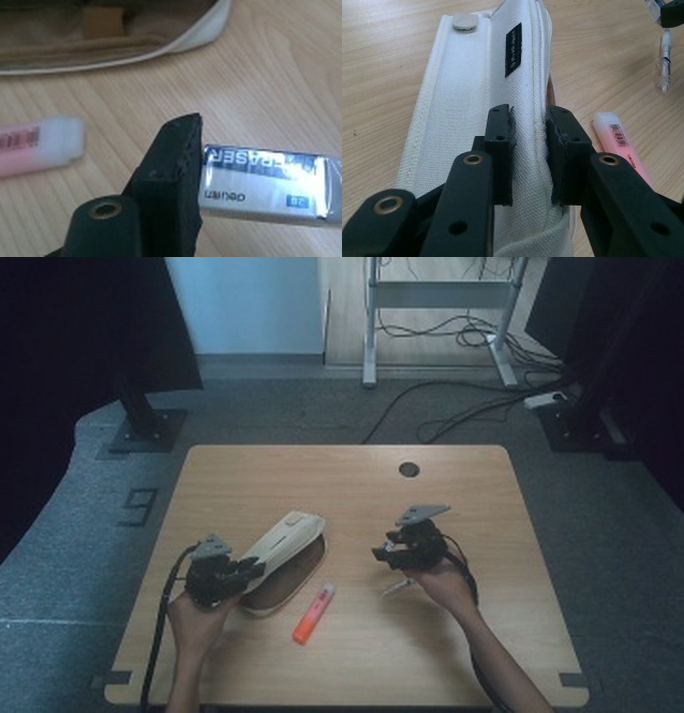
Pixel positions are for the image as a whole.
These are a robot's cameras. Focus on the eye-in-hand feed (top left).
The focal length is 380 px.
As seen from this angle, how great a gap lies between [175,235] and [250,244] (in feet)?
0.321

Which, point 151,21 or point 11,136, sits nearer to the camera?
point 11,136

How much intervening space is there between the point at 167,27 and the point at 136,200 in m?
0.173

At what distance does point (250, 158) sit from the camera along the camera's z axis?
0.085 metres

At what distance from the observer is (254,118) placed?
0.620 ft

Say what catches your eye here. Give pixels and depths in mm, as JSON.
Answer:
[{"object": "eraser", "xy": [280, 184], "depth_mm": 81}]

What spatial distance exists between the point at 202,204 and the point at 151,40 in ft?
0.510

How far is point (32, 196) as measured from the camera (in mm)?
199

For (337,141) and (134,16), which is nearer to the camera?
(337,141)

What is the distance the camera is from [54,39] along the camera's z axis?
24.9cm

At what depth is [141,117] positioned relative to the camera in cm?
20.7

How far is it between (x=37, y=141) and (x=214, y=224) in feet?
0.308

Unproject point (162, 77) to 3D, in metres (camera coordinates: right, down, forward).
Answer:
(-0.004, -0.029, 0.218)

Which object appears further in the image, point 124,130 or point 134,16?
point 134,16

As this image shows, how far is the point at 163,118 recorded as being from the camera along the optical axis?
203 millimetres

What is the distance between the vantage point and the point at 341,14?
0.210 m

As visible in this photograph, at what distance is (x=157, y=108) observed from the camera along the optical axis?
0.208 meters

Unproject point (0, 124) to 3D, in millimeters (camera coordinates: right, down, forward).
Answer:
(-91, -3, 229)
